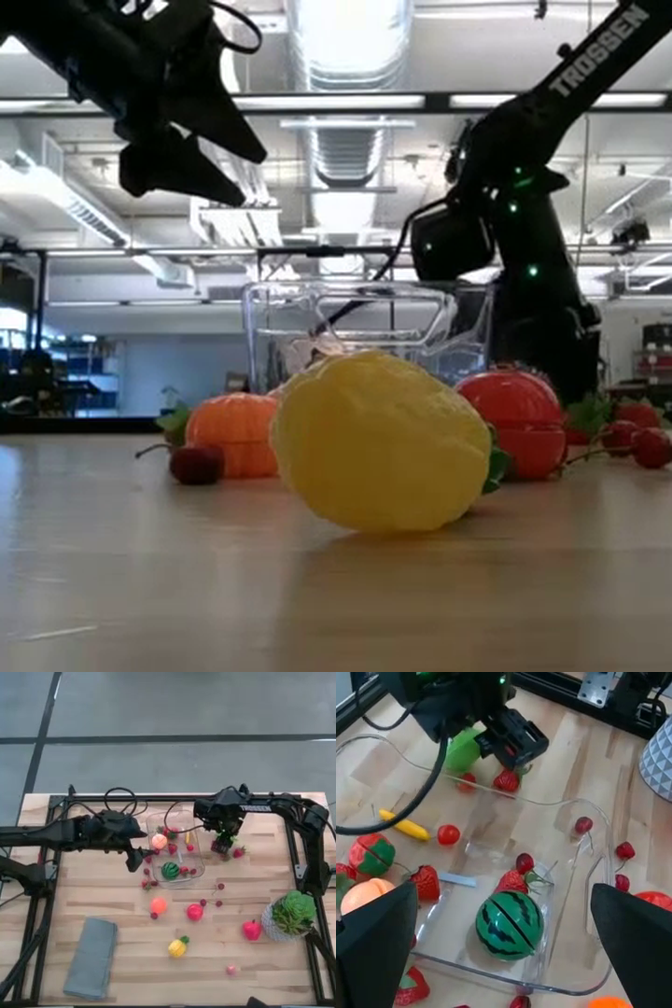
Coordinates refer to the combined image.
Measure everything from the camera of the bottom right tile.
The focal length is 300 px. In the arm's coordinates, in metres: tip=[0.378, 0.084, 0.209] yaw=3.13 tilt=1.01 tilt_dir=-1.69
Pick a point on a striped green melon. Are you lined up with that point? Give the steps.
Striped green melon: at (508, 926)
Going straight down, the gripper lands at: (450, 1000)
Offset right in the image ≈ 0.038 m
Offset up in the image ≈ 0.046 m
Image right, in the arm's axes = (cos(yaw), sin(yaw)) = (cos(3.13), sin(3.13)) = (-1.000, 0.012)
Image up, in the arm's axes = (-sin(yaw), cos(yaw)) = (-0.012, -1.000)
Move = offset right · image right + offset up · image up = 0.038 · (-1.000, 0.012) + 0.046 · (-0.012, -1.000) = (-0.039, -0.046) m
Goal = tip + move = (0.378, 0.084) + (-0.039, -0.046) = (0.339, 0.038) m
Length of the move = √((-0.039)² + (-0.046)²) = 0.060 m
Lined up (within 0.02 m)? 0.060 ≥ 0.02, so no
